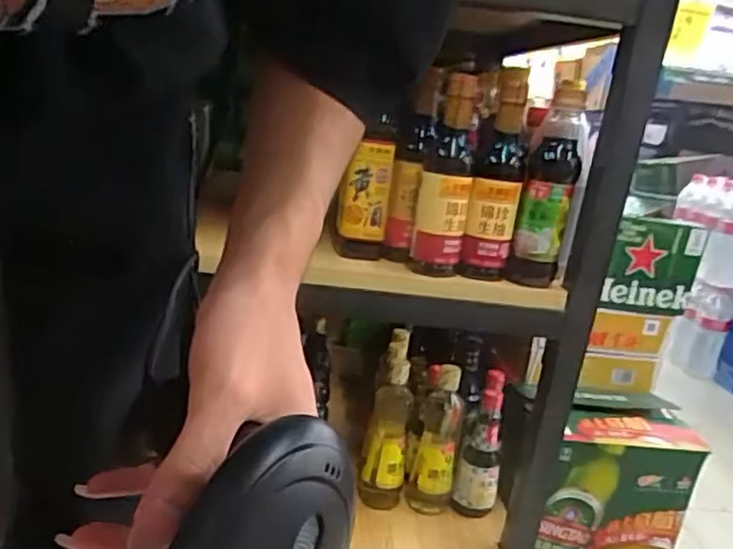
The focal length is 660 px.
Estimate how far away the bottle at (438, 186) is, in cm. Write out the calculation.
Opposite edges: (463, 71), (431, 276)
Real size: about 25.5 cm
Size in pixels = sqrt((463 - 431)^2 + (276 - 71)^2) = 207 px
Depth = focal length * real size / size in pixels = 660 * 25.5 / 207 = 81.3 cm
